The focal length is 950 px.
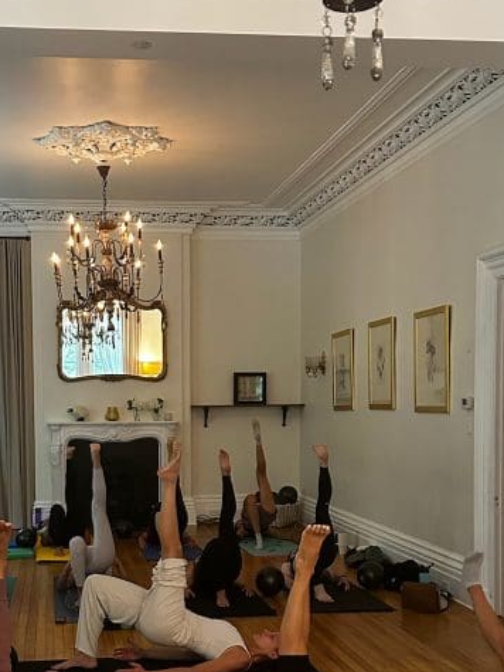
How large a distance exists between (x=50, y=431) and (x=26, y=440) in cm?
29

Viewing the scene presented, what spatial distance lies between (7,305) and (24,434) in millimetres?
1414

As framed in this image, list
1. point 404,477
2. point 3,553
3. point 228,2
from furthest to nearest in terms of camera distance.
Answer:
point 404,477 → point 228,2 → point 3,553

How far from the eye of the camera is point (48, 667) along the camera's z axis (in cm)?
488

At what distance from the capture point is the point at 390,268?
8228mm

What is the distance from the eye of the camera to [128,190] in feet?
32.7

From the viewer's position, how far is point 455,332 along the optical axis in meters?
6.87

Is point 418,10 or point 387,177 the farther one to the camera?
point 387,177

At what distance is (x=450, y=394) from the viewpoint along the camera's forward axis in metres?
6.87

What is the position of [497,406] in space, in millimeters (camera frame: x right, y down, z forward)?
(1593, 472, 6314)

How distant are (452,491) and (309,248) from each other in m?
4.53

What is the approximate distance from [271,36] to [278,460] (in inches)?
279

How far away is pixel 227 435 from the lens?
10884 mm

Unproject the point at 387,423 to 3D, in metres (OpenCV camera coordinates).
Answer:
(1.14, 0.75, 8.15)

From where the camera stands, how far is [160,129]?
7757 mm

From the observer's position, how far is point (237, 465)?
10.8 meters

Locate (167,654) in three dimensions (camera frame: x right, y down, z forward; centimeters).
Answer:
(-46, 175, 504)

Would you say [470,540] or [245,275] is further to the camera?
[245,275]

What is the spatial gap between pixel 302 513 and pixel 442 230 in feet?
13.5

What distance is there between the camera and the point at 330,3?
1.97 meters

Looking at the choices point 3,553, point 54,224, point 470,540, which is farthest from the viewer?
point 54,224

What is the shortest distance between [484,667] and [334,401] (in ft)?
15.4

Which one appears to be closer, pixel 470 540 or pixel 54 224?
pixel 470 540
